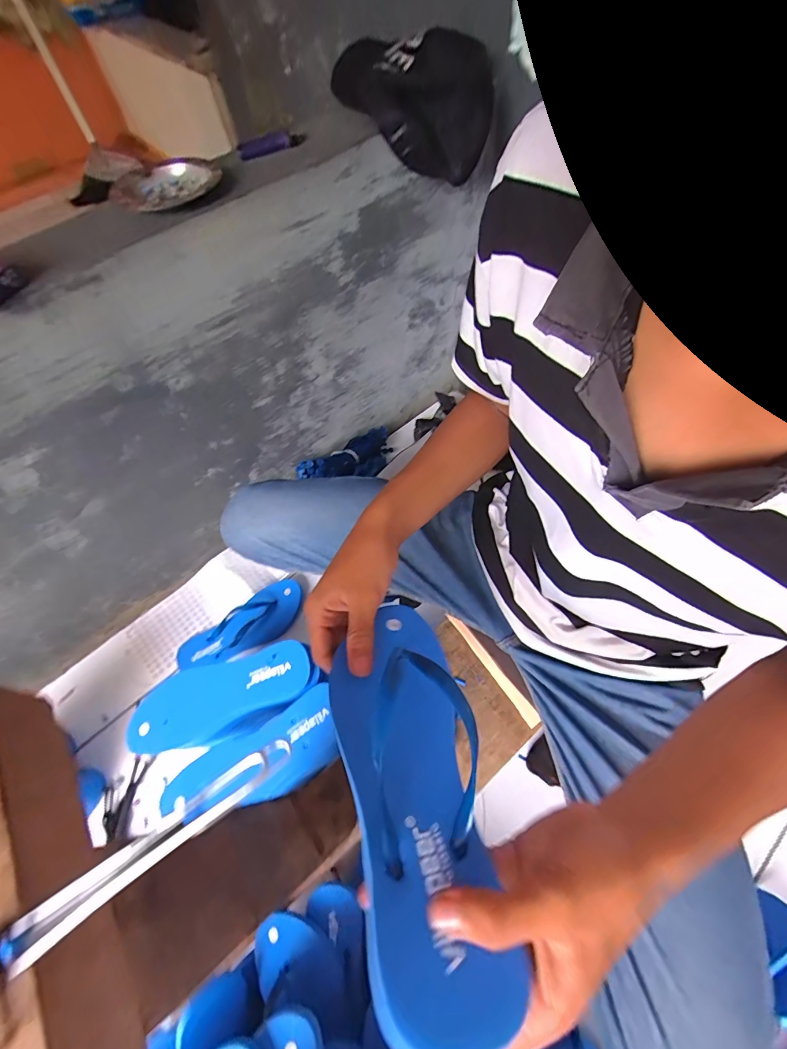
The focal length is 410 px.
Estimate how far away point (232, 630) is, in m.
0.71
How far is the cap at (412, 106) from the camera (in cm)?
54.8
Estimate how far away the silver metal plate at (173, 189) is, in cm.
46.2
